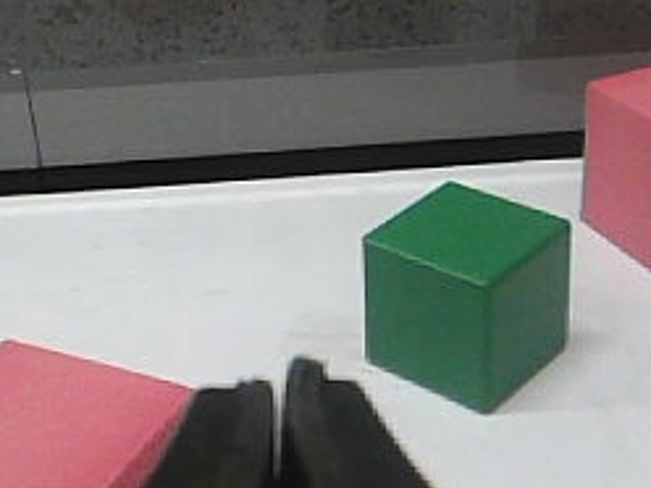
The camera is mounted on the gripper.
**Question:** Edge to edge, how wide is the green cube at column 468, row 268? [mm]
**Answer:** 64 mm

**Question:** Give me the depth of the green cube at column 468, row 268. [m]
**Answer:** 0.381 m

